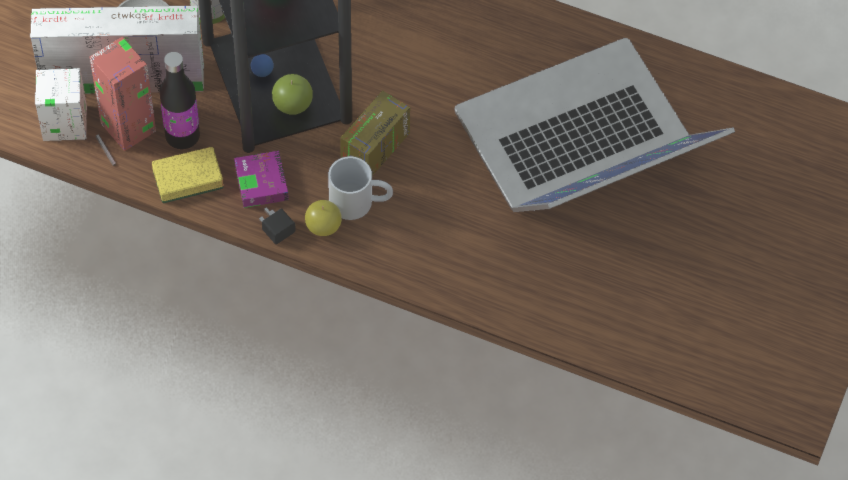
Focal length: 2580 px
How far off is the charger at (277,225) from whoever took this picture, in feet? Return JSON.
=> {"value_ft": 14.2}
How far off is the box at (261,179) from whoever took this picture, in feet? Return JSON.
=> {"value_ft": 14.4}
How far off is the ball at (262,65) from whoever took this picture, in feet? Return JSON.
=> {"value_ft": 14.7}
How far off is the mug at (354,187) from whoever took this picture, in feet? Return JSON.
=> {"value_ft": 14.4}
How far off is pixel (41,50) from whoever took this picture, in feet? Return JSON.
=> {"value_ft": 14.3}
How far off is pixel (473,408) from whoever took this picture, in feet? Return JSON.
=> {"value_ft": 16.0}
